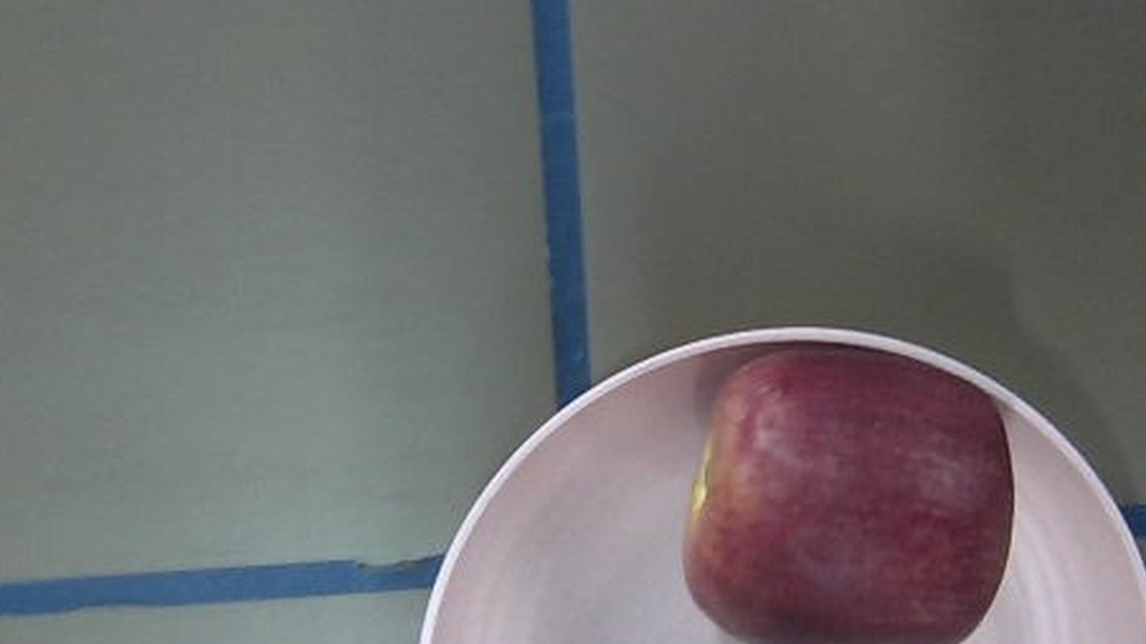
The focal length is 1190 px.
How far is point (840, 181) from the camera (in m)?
0.32
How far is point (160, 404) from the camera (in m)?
0.33
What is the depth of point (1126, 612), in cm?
31.7
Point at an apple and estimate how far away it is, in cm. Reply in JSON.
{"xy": [853, 490], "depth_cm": 25.2}
